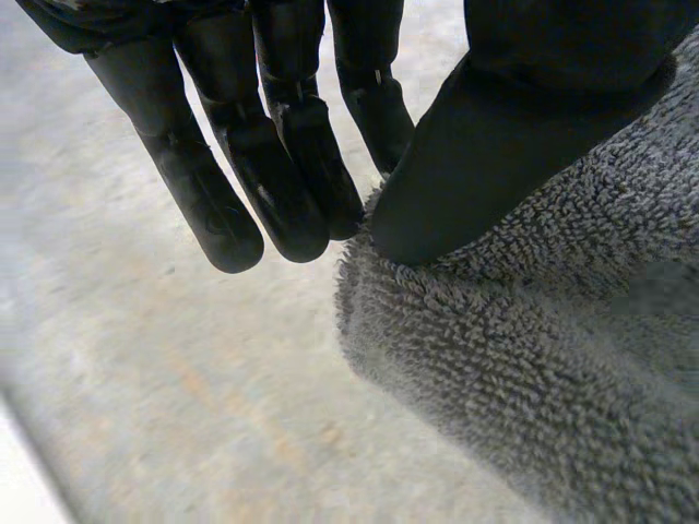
The distance from the camera to point (50, 435) is 58.8cm.
The distance from the camera to point (303, 495) is 52.6cm.
The distance from the camera to point (44, 151) is 73.5cm.
The distance from the camera to point (94, 433) is 57.9cm.
The distance from the camera to point (238, 341) is 59.0cm.
The distance from the camera to point (416, 108) is 66.7cm.
Point (49, 268) is at a depth of 66.6cm.
